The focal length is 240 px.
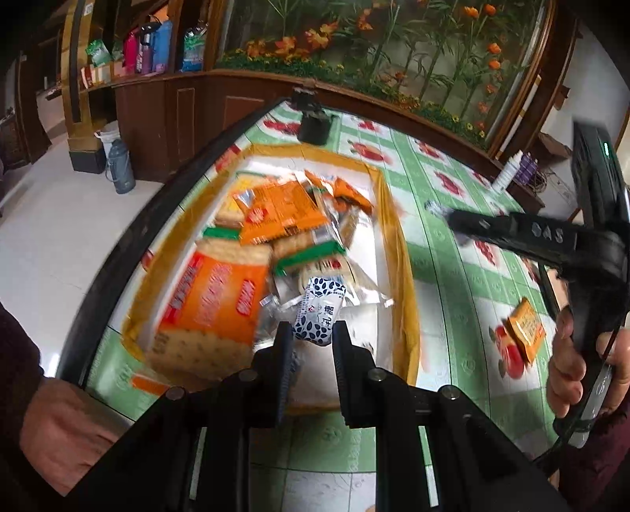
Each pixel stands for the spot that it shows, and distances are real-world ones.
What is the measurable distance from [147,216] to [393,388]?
0.27 metres

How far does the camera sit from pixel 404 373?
0.14 m

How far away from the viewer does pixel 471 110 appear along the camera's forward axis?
1032mm

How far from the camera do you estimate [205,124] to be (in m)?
1.19

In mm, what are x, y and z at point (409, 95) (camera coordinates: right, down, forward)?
(544, -952, 1044)

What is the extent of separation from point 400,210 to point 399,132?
1.414ft

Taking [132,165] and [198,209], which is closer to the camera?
[198,209]

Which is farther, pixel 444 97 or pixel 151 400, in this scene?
pixel 444 97

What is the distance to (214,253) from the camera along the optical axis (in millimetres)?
154

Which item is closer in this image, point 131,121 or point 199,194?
point 199,194

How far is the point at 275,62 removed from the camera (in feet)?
3.08

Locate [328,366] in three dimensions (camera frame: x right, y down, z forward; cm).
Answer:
(1.1, 7.5, 16.7)

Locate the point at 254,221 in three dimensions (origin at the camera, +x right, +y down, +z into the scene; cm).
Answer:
(-4.4, -3.2, 17.5)

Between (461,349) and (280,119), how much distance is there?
0.53 metres

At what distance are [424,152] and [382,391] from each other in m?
0.68

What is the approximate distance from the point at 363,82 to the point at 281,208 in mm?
1311

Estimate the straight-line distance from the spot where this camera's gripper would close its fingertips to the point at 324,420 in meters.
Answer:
0.08

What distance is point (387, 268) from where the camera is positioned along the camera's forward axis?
0.739ft

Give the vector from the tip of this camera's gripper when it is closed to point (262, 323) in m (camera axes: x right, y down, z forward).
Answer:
(-0.033, 0.005, 0.025)

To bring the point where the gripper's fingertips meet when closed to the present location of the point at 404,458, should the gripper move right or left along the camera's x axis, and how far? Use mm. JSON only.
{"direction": "right", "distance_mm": 22}

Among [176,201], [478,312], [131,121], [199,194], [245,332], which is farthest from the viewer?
[131,121]

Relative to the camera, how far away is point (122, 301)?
0.488ft

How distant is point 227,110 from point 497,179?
4.483 ft

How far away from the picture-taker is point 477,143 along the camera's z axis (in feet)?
3.74

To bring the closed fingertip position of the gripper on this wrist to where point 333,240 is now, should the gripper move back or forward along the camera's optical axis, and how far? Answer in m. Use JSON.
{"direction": "forward", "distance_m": 0.038}

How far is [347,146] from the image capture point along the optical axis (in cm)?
43.8

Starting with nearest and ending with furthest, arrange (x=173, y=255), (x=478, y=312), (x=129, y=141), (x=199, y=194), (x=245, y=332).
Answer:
(x=245, y=332) → (x=173, y=255) → (x=199, y=194) → (x=478, y=312) → (x=129, y=141)
